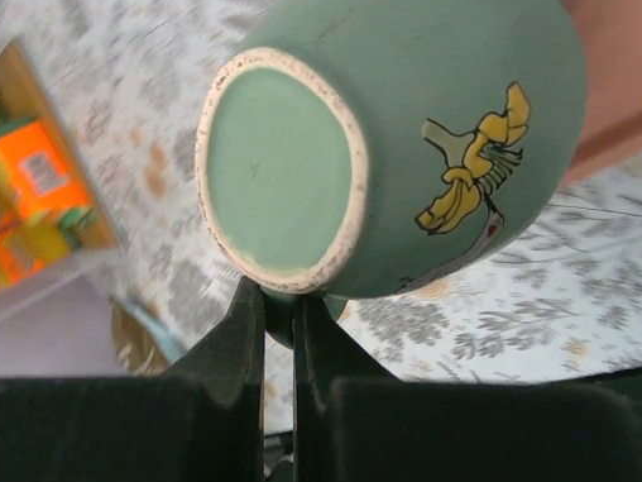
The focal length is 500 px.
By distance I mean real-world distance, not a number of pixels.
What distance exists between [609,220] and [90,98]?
0.526m

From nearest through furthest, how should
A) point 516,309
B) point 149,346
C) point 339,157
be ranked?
point 339,157
point 516,309
point 149,346

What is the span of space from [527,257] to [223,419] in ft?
1.019

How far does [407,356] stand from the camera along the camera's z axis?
0.436 meters

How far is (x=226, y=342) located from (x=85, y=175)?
2.062 feet

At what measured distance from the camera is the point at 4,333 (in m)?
0.770

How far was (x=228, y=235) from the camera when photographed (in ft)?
0.361

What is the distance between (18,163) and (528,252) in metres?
0.590

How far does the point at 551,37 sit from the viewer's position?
98 millimetres

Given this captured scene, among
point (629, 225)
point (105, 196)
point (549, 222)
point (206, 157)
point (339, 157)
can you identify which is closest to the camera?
point (339, 157)

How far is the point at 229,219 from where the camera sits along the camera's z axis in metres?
0.108

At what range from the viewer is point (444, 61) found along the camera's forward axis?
0.088 m

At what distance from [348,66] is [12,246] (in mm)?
741

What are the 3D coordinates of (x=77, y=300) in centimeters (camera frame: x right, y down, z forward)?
(-43.0, 10.5, 85.1)

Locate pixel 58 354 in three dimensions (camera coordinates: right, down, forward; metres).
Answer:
(-0.438, 0.190, 0.804)

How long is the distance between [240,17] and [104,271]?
1.777 ft

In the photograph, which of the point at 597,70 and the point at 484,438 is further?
the point at 597,70

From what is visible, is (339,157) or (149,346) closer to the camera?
(339,157)

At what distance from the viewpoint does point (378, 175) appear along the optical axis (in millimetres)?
84

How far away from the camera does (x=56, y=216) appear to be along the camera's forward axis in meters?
0.648

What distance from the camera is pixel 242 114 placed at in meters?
0.096

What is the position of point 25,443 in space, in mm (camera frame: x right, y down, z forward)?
(-19, 13, 31)
